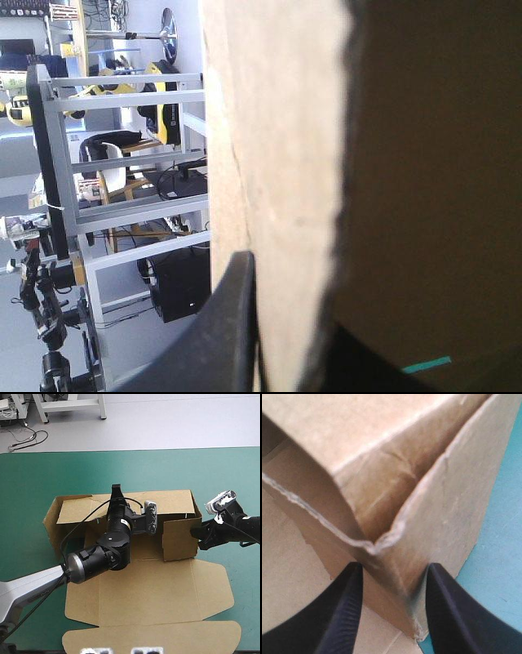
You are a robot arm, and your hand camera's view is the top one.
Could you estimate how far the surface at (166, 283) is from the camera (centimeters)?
233.3 centimeters
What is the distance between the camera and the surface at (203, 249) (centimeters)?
238.1 centimeters
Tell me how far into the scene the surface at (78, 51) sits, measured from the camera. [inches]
129.1 inches
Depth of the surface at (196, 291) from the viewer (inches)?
94.5 inches
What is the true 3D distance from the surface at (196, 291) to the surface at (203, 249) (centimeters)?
25.3 centimeters
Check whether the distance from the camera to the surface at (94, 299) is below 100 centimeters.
no
